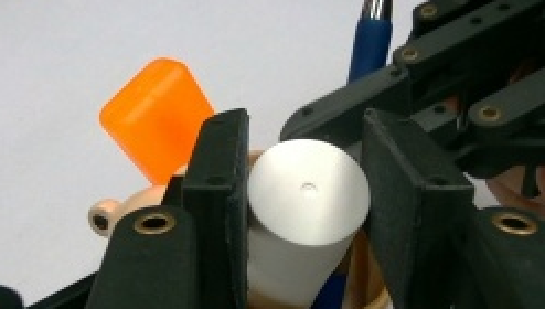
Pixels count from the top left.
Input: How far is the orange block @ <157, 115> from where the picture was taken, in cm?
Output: 12.0 cm, roughly.
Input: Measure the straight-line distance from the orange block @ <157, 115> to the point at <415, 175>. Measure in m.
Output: Roughly 0.068 m.
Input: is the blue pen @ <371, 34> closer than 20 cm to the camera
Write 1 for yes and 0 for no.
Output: 1
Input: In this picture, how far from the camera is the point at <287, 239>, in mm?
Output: Maybe 92 mm.
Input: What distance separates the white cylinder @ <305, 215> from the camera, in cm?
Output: Somewhere near 9.5 cm.
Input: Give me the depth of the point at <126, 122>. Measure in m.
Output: Looks like 0.118 m.
